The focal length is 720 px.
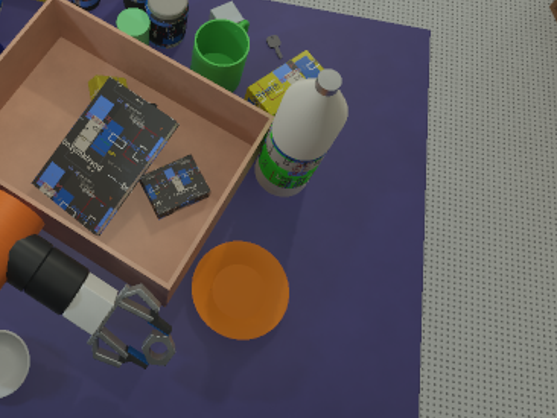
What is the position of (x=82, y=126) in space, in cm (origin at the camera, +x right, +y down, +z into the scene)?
(-29.9, -12.4, 107.4)

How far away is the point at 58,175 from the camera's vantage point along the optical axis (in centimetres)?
106.6

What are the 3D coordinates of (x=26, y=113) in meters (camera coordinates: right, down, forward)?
(-0.407, -0.152, 1.121)

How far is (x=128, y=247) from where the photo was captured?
1.087 m

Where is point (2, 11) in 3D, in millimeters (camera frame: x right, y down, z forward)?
(-476, -339, 1172)

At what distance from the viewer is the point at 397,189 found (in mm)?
1204

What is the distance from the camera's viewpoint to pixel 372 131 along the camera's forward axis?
48.39 inches

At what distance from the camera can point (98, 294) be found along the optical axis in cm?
91.3

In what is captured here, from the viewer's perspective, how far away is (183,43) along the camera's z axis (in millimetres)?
1217

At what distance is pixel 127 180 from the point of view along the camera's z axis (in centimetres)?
104.4

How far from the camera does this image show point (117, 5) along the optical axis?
1.217 meters

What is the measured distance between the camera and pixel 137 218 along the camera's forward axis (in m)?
1.103
